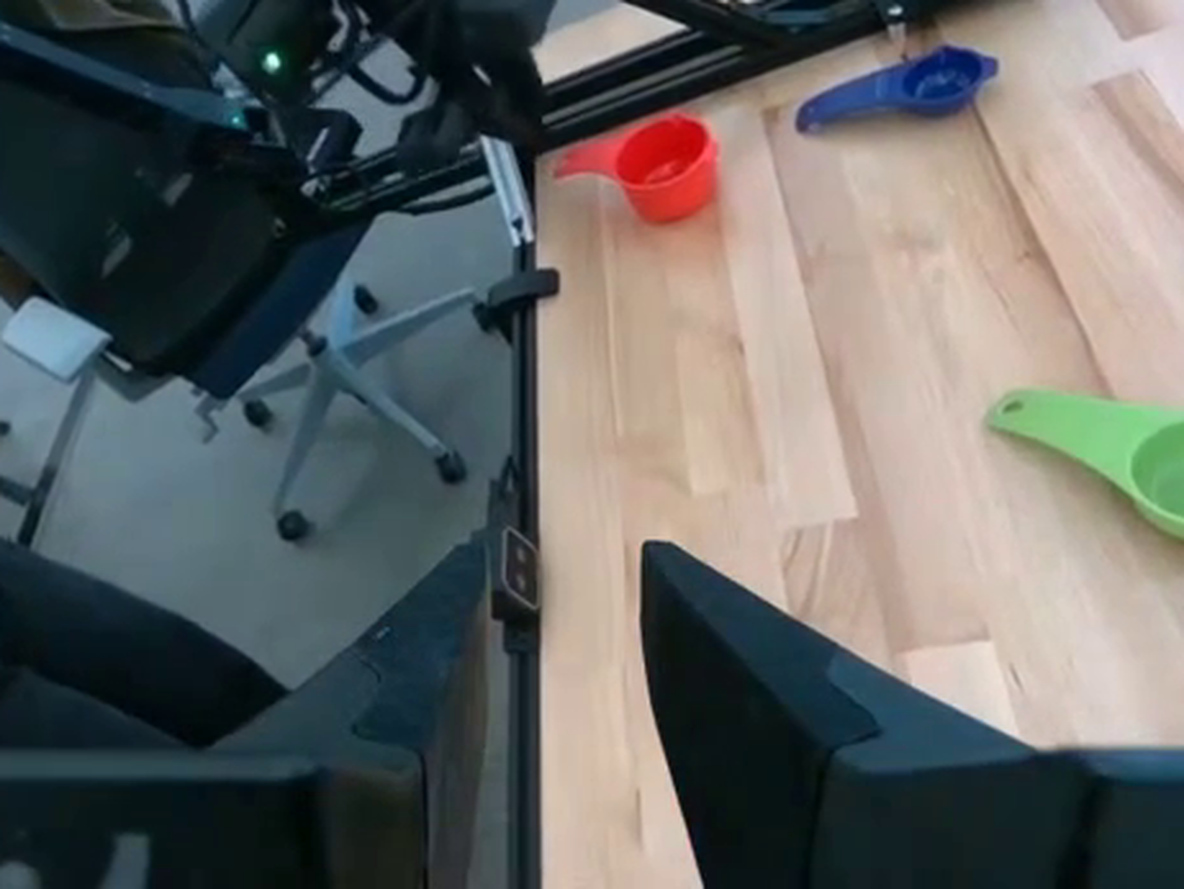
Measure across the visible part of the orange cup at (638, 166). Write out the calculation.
Physical size ≈ 7.8 cm
Edge pixels: (626, 131), (657, 221)
Size in pixels = √((657 - 626)² + (221 - 131)²) = 95 px
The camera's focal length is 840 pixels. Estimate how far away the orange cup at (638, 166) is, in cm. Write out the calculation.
Depth = focal length · physical size / size in pixels = 840 · 7.8 / 95 = 69.0 cm
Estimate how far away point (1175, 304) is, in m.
0.454
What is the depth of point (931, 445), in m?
0.473
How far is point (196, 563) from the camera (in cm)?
186.6
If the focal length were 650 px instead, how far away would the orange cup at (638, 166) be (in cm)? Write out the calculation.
Depth = focal length · physical size / size in pixels = 650 · 7.8 / 95 = 53.4 cm
